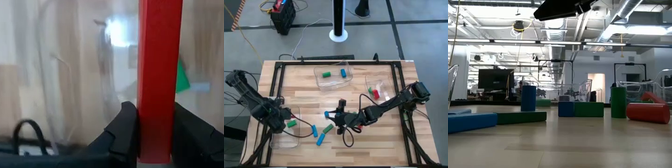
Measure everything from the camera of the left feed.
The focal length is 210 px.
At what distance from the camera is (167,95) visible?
8.7cm

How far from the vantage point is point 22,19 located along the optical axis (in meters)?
0.27

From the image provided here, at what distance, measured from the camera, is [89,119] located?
0.29 meters

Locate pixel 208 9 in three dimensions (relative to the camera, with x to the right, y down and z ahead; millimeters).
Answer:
(106, -82, 223)

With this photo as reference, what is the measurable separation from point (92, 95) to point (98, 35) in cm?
7.6

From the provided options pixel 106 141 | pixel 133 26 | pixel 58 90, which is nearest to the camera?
pixel 106 141

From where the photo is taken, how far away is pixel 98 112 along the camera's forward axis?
281mm

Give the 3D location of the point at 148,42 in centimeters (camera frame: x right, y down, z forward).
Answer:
(1.5, -1.6, 8.3)

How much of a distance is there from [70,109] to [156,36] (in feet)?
0.74

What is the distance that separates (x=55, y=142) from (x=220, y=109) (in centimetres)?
22.1

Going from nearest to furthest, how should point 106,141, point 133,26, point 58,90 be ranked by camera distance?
point 106,141
point 133,26
point 58,90

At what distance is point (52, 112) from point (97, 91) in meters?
0.07

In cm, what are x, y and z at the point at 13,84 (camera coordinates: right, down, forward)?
(-13.0, 0.1, 29.8)

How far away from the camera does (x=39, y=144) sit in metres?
0.31

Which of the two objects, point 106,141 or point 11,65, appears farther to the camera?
point 11,65

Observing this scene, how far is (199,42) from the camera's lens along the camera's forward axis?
0.23 metres

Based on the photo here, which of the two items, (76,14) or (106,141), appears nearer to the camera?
(106,141)

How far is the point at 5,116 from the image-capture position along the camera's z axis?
313mm

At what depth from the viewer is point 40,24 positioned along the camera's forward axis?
0.882 feet

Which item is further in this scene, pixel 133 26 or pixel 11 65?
pixel 11 65

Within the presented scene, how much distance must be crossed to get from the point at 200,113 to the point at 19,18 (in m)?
0.25

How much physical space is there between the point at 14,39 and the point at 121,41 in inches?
5.42

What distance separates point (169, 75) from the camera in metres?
0.09
